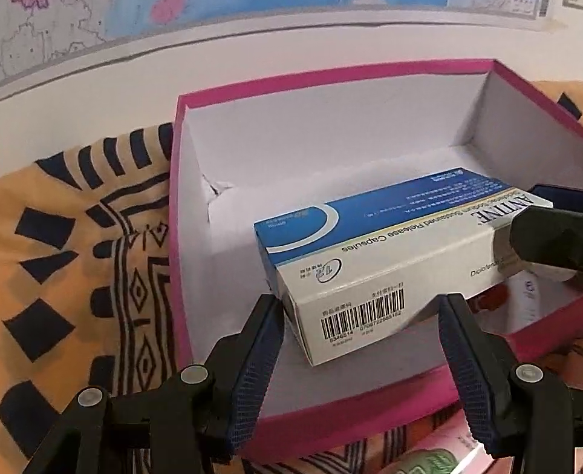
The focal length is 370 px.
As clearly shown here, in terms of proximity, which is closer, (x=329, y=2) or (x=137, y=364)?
(x=137, y=364)

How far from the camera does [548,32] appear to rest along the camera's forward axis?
329mm

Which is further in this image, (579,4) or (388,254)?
(579,4)

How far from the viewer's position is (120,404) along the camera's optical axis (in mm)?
76

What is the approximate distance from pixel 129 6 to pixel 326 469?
0.38 metres

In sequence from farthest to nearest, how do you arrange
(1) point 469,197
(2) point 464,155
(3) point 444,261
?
(2) point 464,155 → (1) point 469,197 → (3) point 444,261

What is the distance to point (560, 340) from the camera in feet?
0.61

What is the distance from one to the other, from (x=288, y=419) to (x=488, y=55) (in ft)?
1.39

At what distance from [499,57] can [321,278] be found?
0.40 meters

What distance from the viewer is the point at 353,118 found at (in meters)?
0.31

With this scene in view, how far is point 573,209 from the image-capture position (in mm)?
120

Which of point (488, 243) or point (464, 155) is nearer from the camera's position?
point (488, 243)

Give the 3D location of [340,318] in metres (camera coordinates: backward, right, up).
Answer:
(-0.106, 0.014, -0.024)

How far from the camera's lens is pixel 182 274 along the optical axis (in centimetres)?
16.9

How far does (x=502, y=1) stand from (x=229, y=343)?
1.401 feet

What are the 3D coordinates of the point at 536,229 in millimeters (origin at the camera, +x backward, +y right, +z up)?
(-100, 77, 1)

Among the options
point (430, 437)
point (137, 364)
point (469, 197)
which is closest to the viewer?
point (469, 197)

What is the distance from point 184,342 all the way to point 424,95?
0.952ft

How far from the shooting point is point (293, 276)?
0.11 metres

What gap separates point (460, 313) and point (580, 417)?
4.8 centimetres

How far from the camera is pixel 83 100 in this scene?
31.8cm

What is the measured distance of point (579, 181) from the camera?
0.749ft

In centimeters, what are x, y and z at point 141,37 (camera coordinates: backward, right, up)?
(-28.8, -14.7, 17.6)
